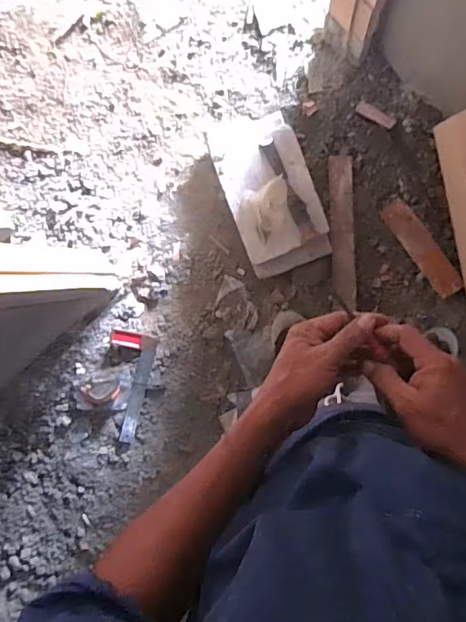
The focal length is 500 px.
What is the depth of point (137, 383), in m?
1.378
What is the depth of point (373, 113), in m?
1.286
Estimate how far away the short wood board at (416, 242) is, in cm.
135.3
